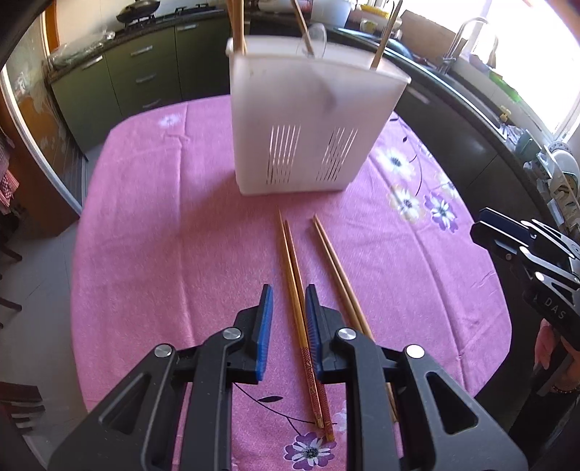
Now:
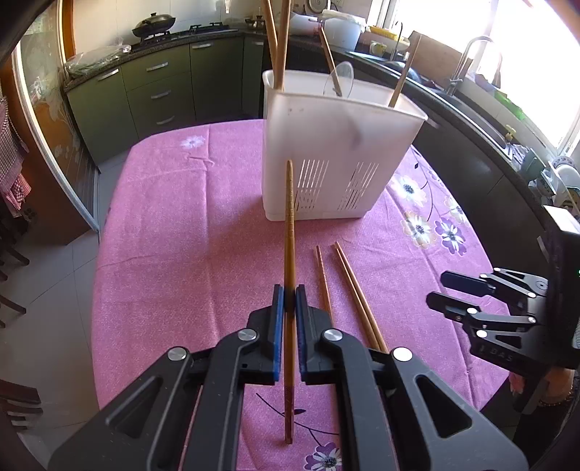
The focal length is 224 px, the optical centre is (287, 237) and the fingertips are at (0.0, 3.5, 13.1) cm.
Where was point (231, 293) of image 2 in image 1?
[202, 271]
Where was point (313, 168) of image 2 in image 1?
[283, 136]
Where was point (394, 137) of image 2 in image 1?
[372, 100]
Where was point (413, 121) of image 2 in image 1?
[395, 83]
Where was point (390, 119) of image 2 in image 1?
[367, 80]
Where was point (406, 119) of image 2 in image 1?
[385, 80]
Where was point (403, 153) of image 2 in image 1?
[384, 118]
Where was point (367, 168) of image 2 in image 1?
[346, 137]
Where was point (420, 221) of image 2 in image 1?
[408, 195]
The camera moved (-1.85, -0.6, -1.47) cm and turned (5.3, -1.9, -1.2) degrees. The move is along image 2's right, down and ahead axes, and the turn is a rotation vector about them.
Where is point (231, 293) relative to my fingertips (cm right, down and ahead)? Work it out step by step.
Same point in image 1: (202, 271)
Lens distortion: too large to triangulate
Depth ~ 21.0 cm
Right of the camera ~ -5.5 cm
Down from the camera ~ 5.5 cm
From the fingertips = (right, down, depth) - fingertips = (-5.5, 5.5, 21.0) - (0.0, 3.5, 13.1) = (-5.5, 2.0, 7.9) cm
Would closing now pinch that exact spot? no
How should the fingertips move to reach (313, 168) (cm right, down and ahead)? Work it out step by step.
Same point in image 1: (283, 136)
Lens distortion: small
Corrected for the turn = (283, 136) rotated by (-5.3, 1.9, 1.2) degrees = (292, 160)
Shift in x = 292 - 313 = -21 px
Pixels from centre = 292 - 287 = 5 px
Depth = (focal length * move right - pixels from centre * move ahead) / shift = (224 * (-1.85) - 5 * (-1.47)) / (-21) = (-414.4 - (-7.35)) / (-21) = -407.05 / (-21) = 19.4 cm
Right of the camera ~ 2.3 cm
Down from the camera ~ -6.2 cm
From the fingertips = (right, down, depth) - fingertips = (2.3, -6.2, 19.4) - (0.0, 3.5, 13.1) = (2.3, -9.7, 6.3) cm
Would closing now pinch that exact spot? no
